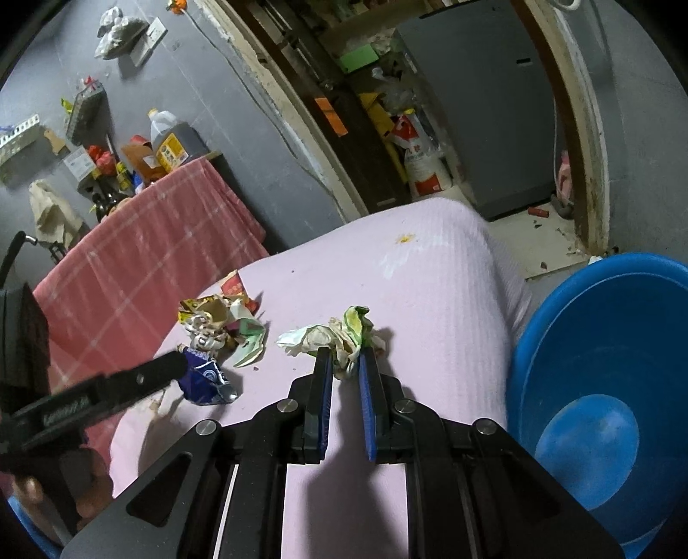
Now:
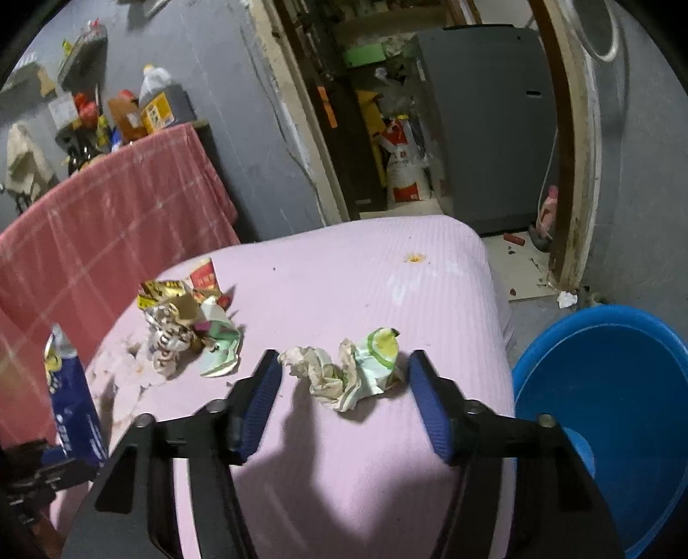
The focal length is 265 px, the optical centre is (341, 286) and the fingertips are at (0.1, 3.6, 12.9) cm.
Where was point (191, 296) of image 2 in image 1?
[220, 301]
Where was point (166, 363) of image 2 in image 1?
[206, 361]
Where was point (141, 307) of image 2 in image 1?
[182, 321]
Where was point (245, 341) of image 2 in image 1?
[269, 333]
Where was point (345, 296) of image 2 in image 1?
[347, 281]
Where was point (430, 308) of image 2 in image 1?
[415, 278]
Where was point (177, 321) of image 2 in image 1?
[212, 325]
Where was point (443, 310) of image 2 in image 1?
[427, 278]
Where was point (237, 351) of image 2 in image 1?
[262, 341]
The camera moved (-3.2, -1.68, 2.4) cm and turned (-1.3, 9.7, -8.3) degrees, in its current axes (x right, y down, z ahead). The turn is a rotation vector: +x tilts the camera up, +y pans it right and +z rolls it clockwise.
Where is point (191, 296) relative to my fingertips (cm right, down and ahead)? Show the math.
Match in image 1: (220, 301)
Lens distortion: too large to triangulate
Estimated depth ≈ 17.4 cm
Right of the camera ≈ -11.2 cm
Down from the camera ≈ 0.7 cm
From the fingertips = (right, down, depth) − fingertips = (-11.2, 0.7, 17.4) − (0.1, 3.6, 12.9) = (-11.3, -2.9, 4.5) cm
Between the fingers? no
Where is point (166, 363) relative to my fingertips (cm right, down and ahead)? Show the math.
Match in image 1: (206, 361)
Lens distortion: too large to triangulate
Estimated depth ≈ 16.1 cm
Right of the camera ≈ -13.1 cm
Down from the camera ≈ 5.8 cm
From the fingertips = (right, down, depth) − fingertips = (-13.1, 5.8, 16.1) − (0.1, 3.6, 12.9) = (-13.2, 2.2, 3.2) cm
Between the fingers? no
